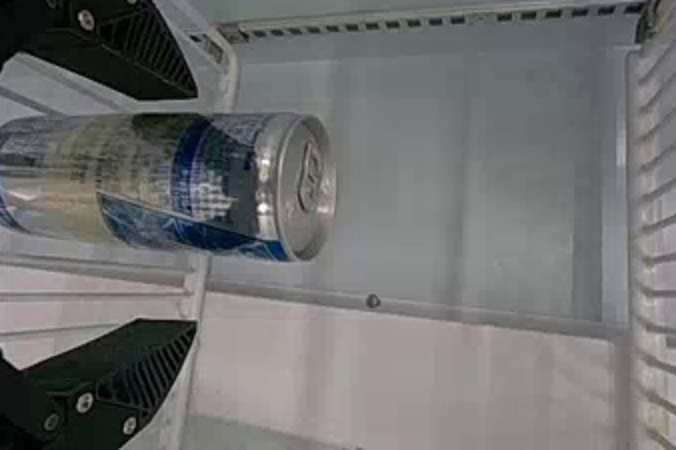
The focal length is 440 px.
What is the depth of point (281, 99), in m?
0.344
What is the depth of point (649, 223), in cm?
23.0
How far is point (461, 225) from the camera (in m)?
0.294
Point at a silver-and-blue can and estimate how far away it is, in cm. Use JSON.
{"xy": [149, 183], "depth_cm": 14.2}
